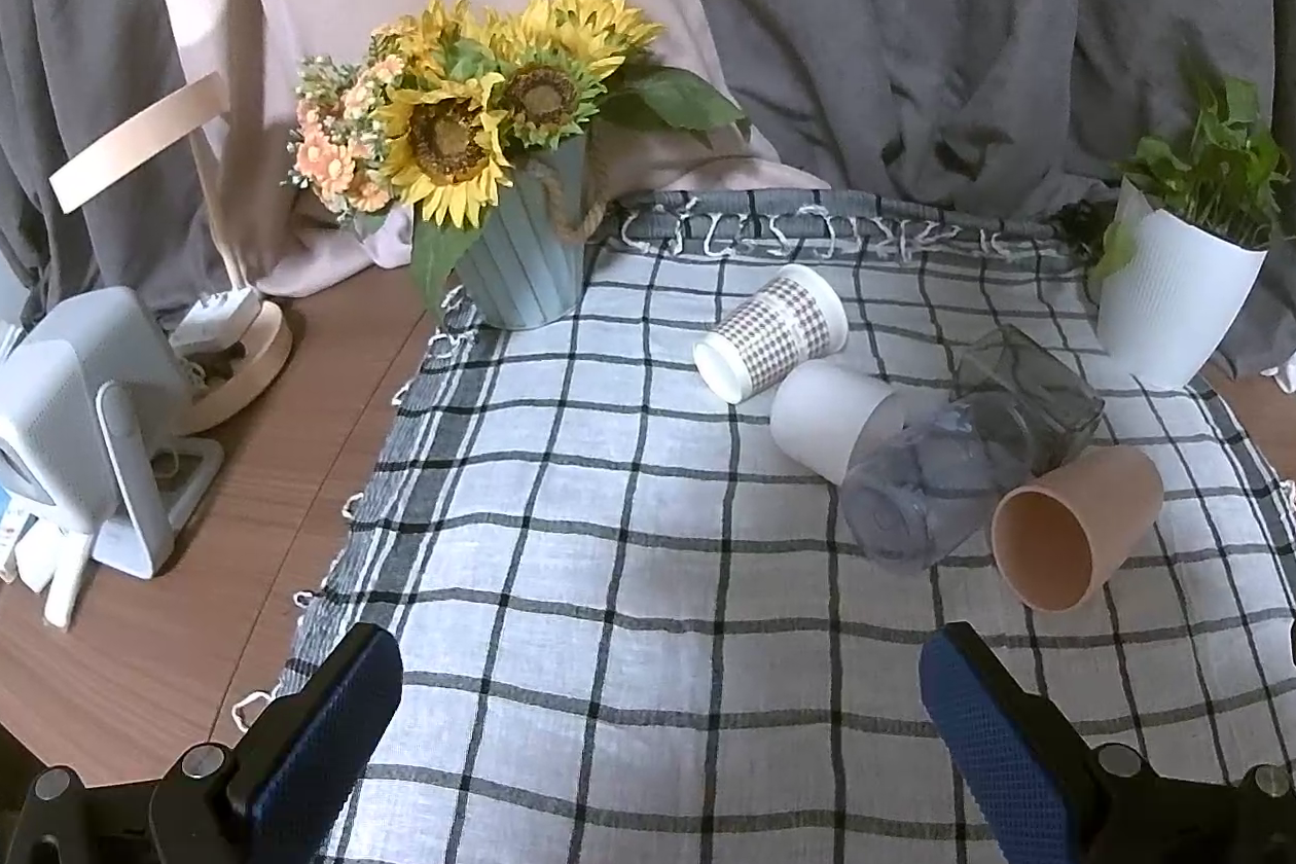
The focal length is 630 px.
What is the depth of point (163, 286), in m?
0.632
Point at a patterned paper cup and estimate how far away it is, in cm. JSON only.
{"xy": [790, 323], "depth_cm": 41.6}
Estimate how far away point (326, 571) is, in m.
0.372
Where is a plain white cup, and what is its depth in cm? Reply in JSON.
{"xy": [830, 416], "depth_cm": 34.9}
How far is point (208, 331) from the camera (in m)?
0.499
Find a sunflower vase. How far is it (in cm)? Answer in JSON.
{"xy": [522, 272], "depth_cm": 47.8}
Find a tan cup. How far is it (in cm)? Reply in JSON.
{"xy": [1092, 523], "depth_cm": 26.4}
